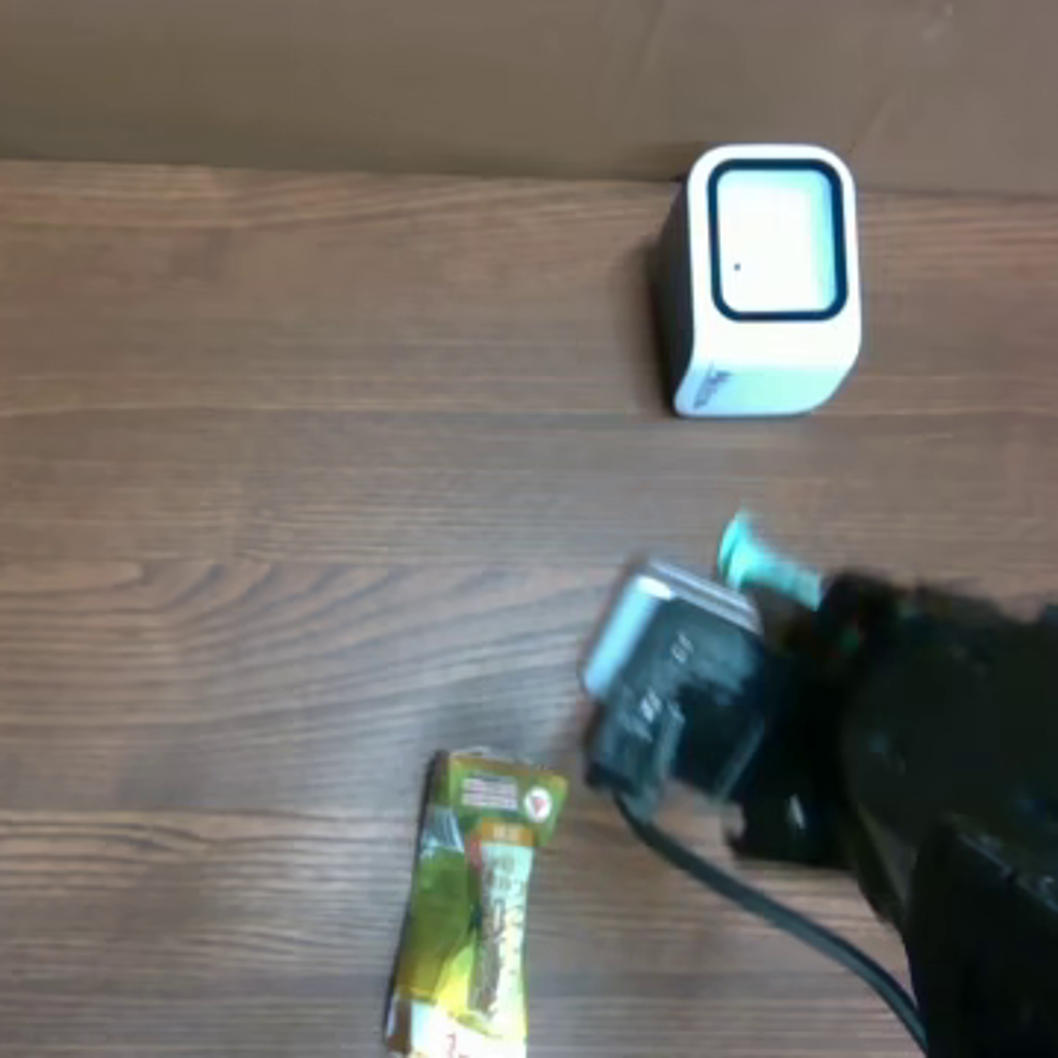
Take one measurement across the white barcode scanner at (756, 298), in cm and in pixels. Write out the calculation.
Actual size ≈ 14.0 cm
Opposite edges: (756, 145), (756, 415)
Size in the image = 415 - 145 = 270 px
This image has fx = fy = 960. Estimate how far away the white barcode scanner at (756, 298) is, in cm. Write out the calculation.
Distance from the camera = focal length · actual size / size in the image = 960 · 14.0 / 270 = 49.8 cm
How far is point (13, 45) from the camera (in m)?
0.518
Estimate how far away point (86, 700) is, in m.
0.461
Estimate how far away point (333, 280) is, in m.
0.553
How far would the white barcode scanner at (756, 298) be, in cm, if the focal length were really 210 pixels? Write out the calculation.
Distance from the camera = focal length · actual size / size in the image = 210 · 14.0 / 270 = 10.9 cm
